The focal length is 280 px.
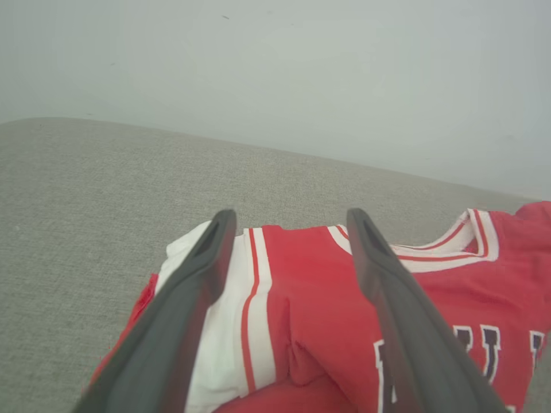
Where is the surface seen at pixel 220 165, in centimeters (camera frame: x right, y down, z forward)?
(-7.1, -5.3, 36.6)

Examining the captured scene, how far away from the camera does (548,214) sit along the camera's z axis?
0.704 ft

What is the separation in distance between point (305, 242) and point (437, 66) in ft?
1.612

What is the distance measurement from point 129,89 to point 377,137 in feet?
1.698

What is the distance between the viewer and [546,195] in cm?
64.7

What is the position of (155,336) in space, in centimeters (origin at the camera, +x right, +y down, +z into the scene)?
(-2.6, 2.8, 6.4)

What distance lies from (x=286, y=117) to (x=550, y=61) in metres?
0.548

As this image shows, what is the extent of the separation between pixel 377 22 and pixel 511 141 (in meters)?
0.414

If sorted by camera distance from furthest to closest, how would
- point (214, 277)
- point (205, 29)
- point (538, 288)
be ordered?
point (205, 29), point (538, 288), point (214, 277)

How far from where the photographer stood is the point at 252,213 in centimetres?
28.8

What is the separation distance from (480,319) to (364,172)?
0.283m

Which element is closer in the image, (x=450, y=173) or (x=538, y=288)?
(x=538, y=288)

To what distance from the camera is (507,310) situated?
0.553ft

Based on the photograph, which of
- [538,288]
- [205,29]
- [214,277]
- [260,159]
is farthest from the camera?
[205,29]

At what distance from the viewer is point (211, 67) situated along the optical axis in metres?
0.534

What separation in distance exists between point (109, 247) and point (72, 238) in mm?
31

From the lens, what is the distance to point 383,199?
0.352 meters

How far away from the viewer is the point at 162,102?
57.6 centimetres

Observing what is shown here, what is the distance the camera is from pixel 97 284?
0.666 ft

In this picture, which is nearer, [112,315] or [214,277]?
[214,277]

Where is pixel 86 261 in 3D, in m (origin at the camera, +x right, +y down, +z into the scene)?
(-0.138, 0.040, 0.216)

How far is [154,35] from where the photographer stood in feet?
1.669

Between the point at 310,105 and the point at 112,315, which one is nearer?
the point at 112,315
